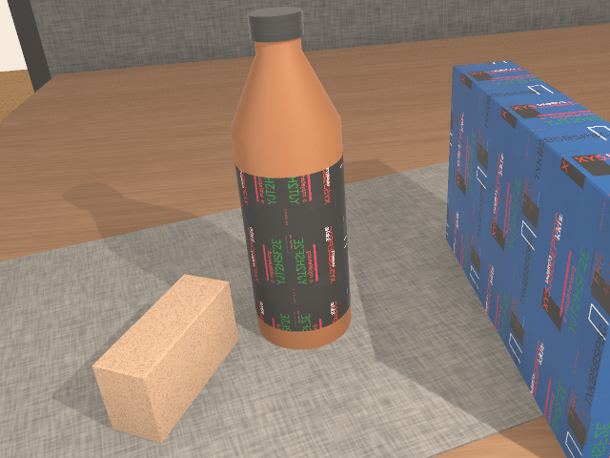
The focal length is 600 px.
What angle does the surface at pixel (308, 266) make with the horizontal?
~90 deg
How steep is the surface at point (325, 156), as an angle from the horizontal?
~90 deg
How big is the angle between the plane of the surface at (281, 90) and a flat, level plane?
~64 deg
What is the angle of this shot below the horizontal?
~29 deg
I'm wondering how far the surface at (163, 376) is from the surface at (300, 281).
~10 cm
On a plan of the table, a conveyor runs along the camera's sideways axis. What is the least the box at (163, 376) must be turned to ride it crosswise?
~24 deg
